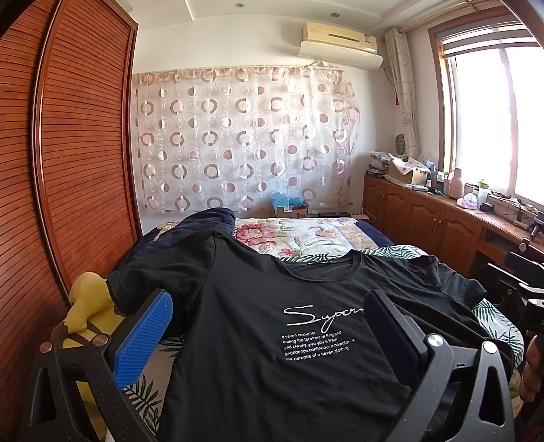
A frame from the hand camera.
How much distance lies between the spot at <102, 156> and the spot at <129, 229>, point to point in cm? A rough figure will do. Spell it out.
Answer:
forty-eight centimetres
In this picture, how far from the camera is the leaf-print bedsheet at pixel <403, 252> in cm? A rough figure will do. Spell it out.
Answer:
fifty-five centimetres
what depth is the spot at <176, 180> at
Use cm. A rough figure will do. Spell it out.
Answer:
two hundred eight centimetres
